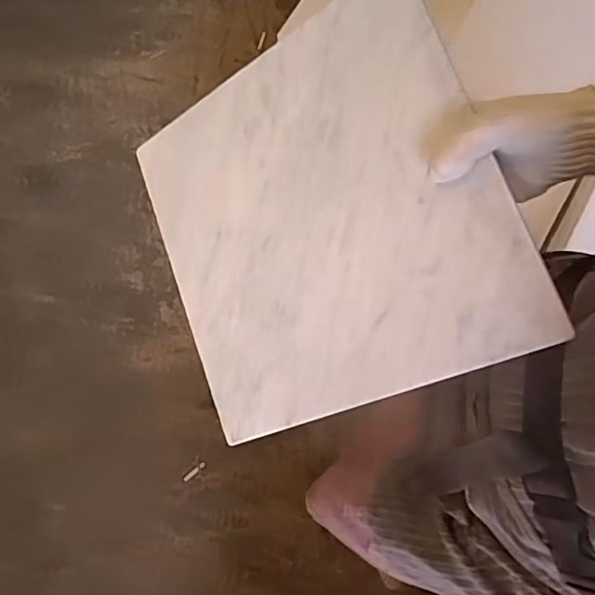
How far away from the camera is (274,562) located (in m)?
1.28

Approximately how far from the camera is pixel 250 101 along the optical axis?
0.49m

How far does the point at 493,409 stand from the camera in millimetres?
449

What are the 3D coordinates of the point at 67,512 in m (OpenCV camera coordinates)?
(-0.522, 0.483, 1.289)

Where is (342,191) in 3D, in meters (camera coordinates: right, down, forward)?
(0.036, -0.086, 0.444)

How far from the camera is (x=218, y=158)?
50.1 centimetres

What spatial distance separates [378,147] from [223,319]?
8.11 inches

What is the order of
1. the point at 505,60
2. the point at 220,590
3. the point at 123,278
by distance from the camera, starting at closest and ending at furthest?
the point at 505,60
the point at 220,590
the point at 123,278

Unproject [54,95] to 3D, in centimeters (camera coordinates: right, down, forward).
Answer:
(-66.4, -55.1, 147.6)

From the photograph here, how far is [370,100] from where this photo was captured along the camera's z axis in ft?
1.41

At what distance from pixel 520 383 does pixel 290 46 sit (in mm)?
332

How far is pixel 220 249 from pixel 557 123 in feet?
0.95

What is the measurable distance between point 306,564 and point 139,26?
57.00 inches

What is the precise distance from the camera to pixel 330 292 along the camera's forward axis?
0.46 meters

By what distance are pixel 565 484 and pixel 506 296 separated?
0.13m

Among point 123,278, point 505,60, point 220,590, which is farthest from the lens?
point 123,278

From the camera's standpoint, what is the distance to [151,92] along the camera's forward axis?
1.48m

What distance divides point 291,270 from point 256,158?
0.342 feet

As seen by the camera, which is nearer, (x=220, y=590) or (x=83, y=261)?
(x=220, y=590)

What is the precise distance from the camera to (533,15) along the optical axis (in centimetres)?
100.8

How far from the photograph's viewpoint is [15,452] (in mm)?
1308

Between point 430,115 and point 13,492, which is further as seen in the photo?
point 13,492

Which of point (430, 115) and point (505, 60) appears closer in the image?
point (430, 115)
